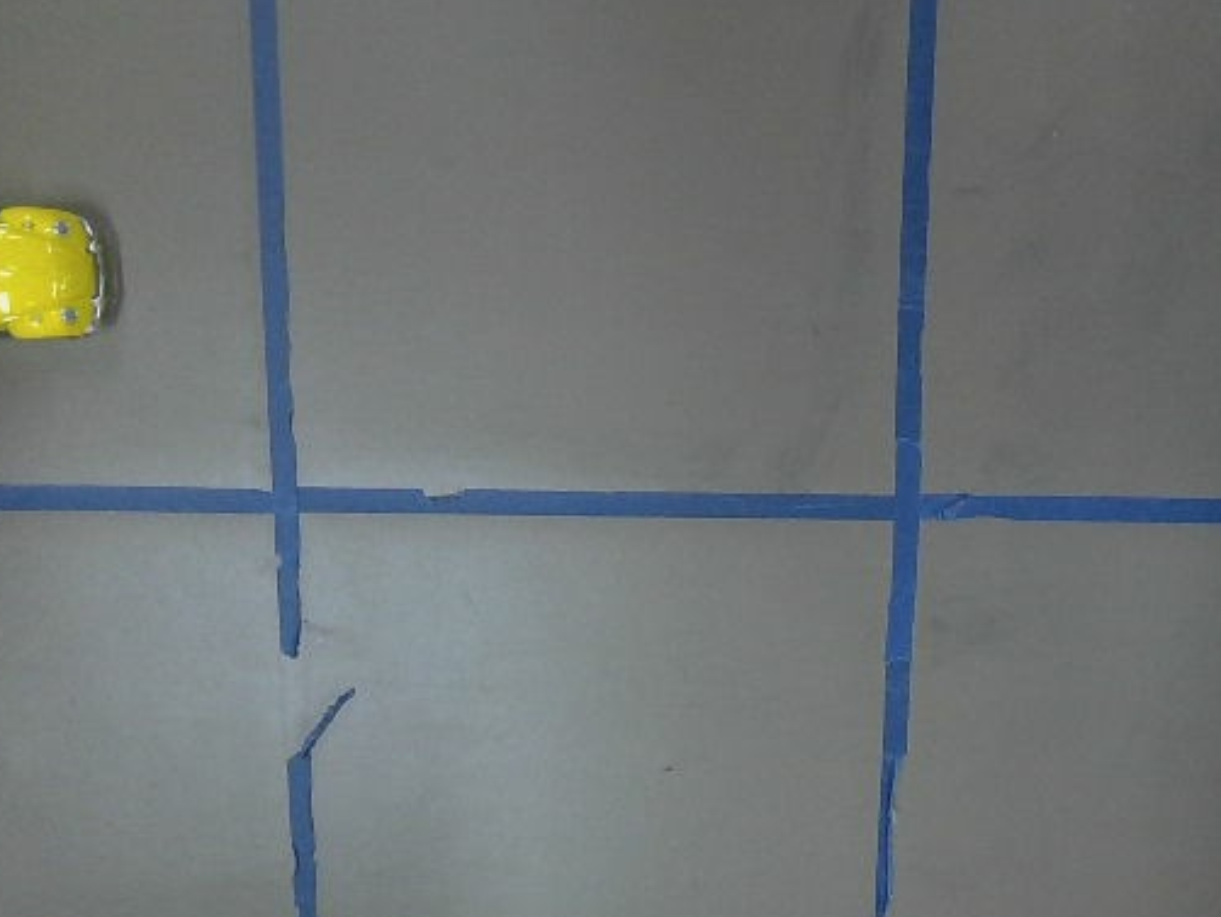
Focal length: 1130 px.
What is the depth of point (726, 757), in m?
0.469
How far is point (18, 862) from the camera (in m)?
0.479
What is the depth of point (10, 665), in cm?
46.4
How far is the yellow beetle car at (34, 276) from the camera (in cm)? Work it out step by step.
Real size ~ 4.7 cm
Endpoints: (34, 207), (34, 336)
Size in pixels = 336 - 207 = 129 px
Distance = focal length * real size / size in pixels = 1130 * 4.7 / 129 = 41.2 cm
